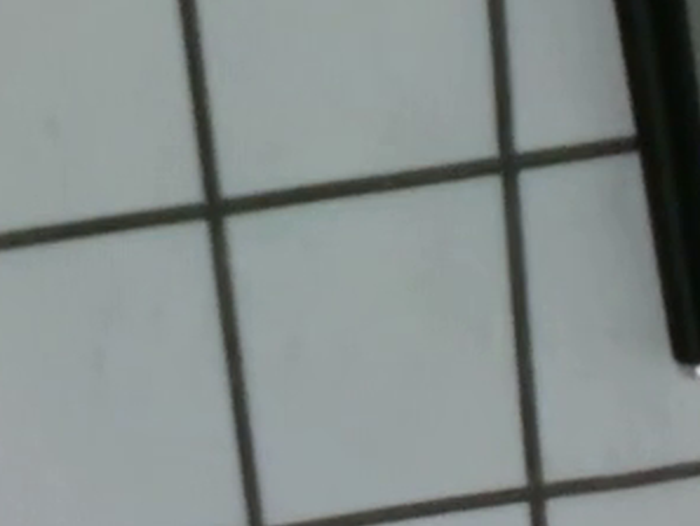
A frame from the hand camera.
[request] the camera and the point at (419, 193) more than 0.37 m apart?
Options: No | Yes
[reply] No
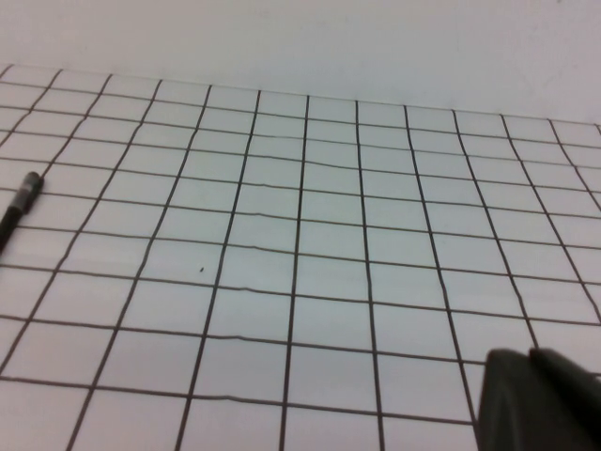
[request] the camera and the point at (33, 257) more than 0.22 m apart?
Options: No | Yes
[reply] Yes
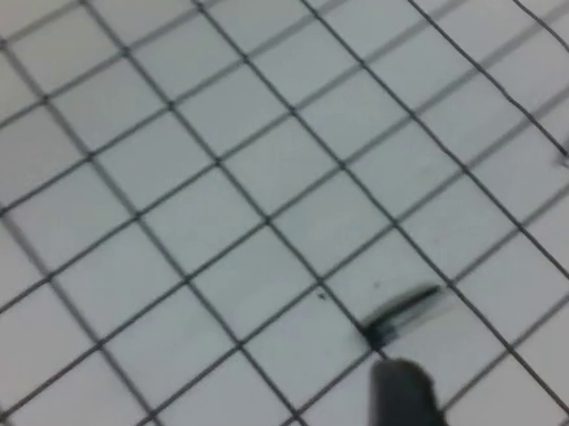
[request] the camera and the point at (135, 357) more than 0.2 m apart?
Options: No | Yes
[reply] Yes
